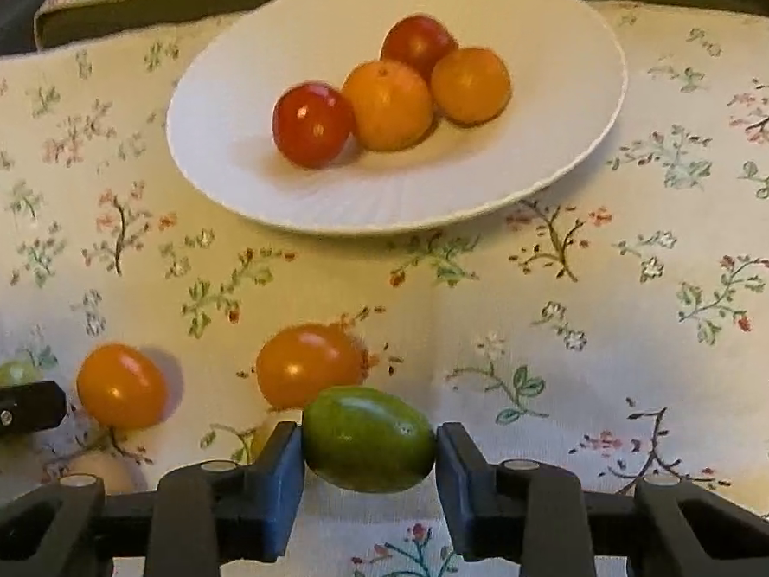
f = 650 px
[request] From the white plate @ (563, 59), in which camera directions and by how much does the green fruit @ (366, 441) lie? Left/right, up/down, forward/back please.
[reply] 0.091 m left, 0.140 m down, 0.144 m back.
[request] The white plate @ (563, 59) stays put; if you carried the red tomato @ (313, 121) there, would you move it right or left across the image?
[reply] Right.
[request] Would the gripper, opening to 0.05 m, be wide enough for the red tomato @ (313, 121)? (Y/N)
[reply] Y.
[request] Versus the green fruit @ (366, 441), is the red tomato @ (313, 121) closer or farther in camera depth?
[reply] Farther.
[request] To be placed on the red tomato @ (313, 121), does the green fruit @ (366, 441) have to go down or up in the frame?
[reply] Up.
